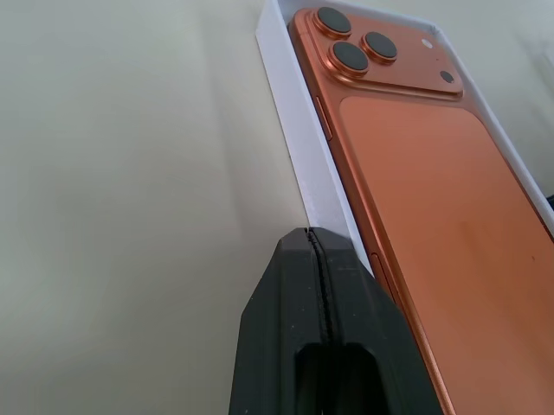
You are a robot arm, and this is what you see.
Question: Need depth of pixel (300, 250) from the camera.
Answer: 7.7cm.

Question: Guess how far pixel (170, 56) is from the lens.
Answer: 11.9cm.

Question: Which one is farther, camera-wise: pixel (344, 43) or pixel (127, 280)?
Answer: Pixel (344, 43).

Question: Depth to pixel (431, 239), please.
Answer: 9.8cm.

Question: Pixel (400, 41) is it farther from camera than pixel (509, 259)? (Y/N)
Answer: Y.

